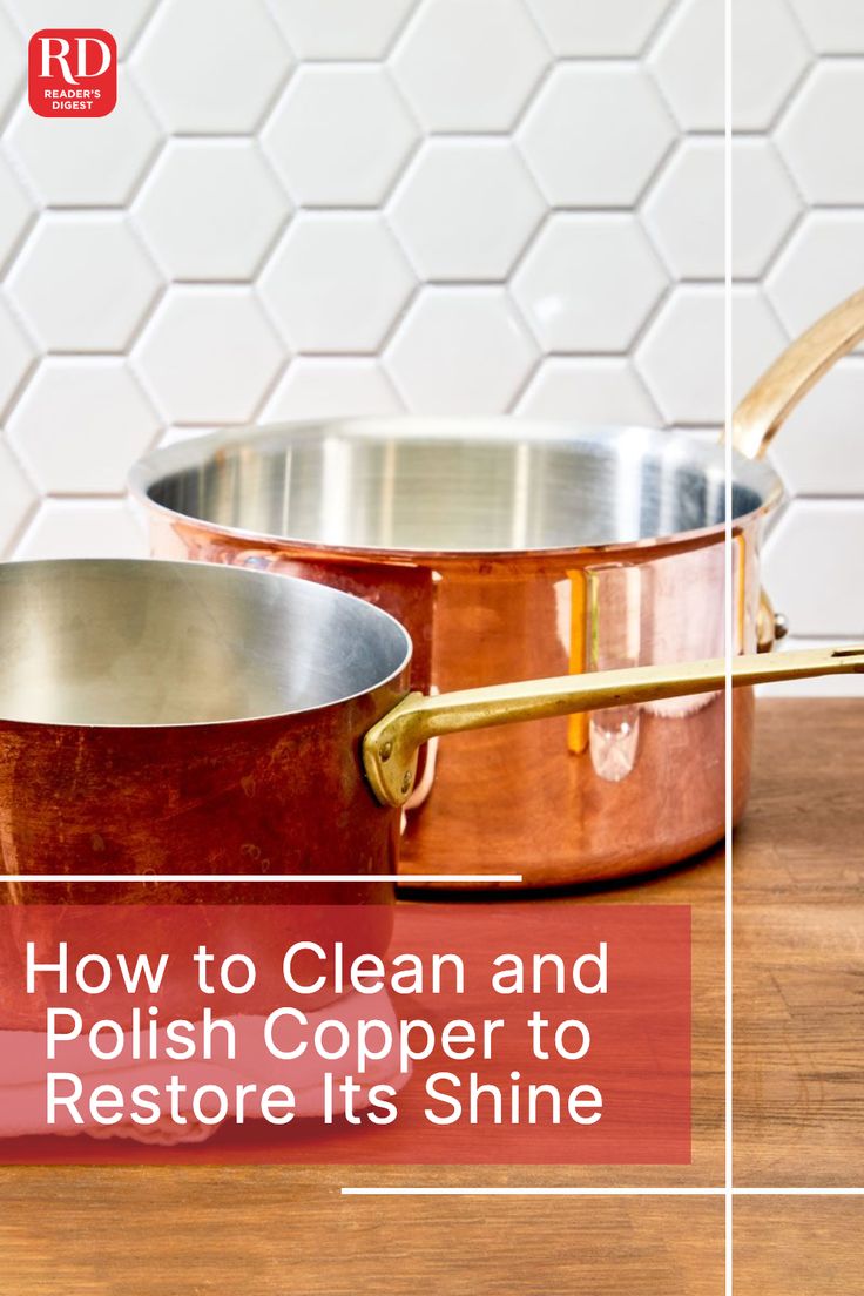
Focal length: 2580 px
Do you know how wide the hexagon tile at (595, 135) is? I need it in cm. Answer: 6.6cm
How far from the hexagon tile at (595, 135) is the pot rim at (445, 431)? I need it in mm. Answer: 171mm
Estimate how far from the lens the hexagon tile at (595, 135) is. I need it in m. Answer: 1.101m
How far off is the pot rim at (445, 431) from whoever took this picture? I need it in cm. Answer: 101.6cm
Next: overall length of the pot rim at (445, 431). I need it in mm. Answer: 242mm
